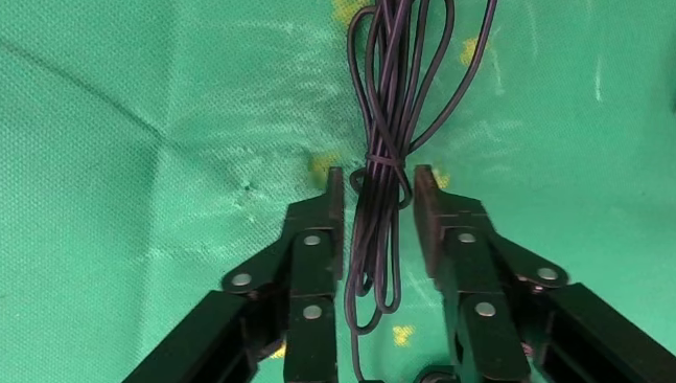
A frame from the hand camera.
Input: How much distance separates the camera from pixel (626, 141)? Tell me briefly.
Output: Depth: 22.4 cm.
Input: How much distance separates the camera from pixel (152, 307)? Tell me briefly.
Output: Depth: 18.2 cm.
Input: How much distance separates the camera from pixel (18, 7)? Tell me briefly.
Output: Depth: 13.5 cm.
